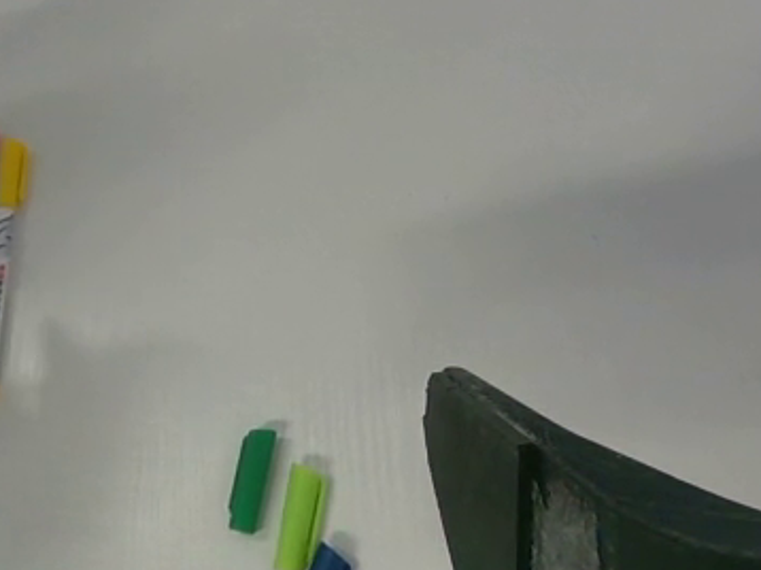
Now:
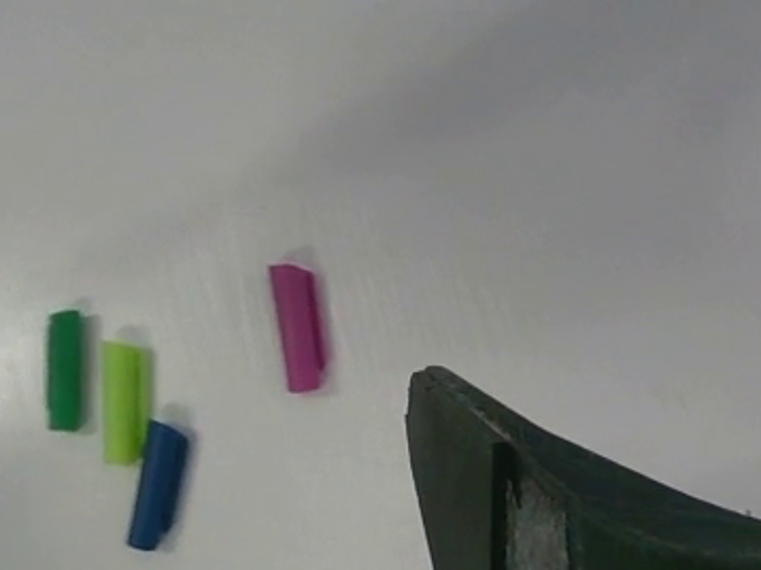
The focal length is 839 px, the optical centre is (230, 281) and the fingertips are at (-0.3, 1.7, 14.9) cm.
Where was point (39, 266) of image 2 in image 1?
[245, 384]
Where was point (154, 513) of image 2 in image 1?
out of view
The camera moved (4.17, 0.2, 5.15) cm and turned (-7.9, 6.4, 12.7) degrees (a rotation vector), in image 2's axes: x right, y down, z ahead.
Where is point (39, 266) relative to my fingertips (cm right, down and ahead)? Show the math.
In image 1: (245, 384)
Lens distortion: small
Corrected for the turn = (245, 384) rotated by (7.9, -6.4, -12.7) degrees = (161, 273)
Shift in x = 161 - 39 = 122 px
Pixels from centre = 161 - 230 = -69 px
Depth = (focal length * move right - pixels from centre * move ahead) / shift = (839 * 4.17 - (-69) * 5.15) / 122 = (3498.63 - (-355.35)) / 122 = 3853.98 / 122 = 31.6 cm
Right of the camera = (x - centre x) * depth / focal length = (39 - 230) * 31.6 / 839 = -7.2 cm
Down from the camera = (y - centre y) * depth / focal length = (266 - 281) * 31.6 / 839 = -0.6 cm
From the fingertips = (right, down, depth) - fingertips = (-7.2, -0.6, 31.6) - (-0.3, 1.7, 14.9) = (-6.9, -2.3, 16.7) cm
Between the fingers? no
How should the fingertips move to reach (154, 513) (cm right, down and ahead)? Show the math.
In image 1: out of view, so can't triangulate
Estimated depth ~ 27.1 cm
Right of the camera = (x - centre x) * depth / focal length = (154 - 230) * 27.1 / 839 = -2.5 cm
Down from the camera = (y - centre y) * depth / focal length = (513 - 281) * 27.1 / 839 = 7.5 cm
From the fingertips = (right, down, depth) - fingertips = (-2.5, 7.5, 27.1) - (-0.3, 1.7, 14.9) = (-2.2, 5.8, 12.2) cm
Between the fingers? no
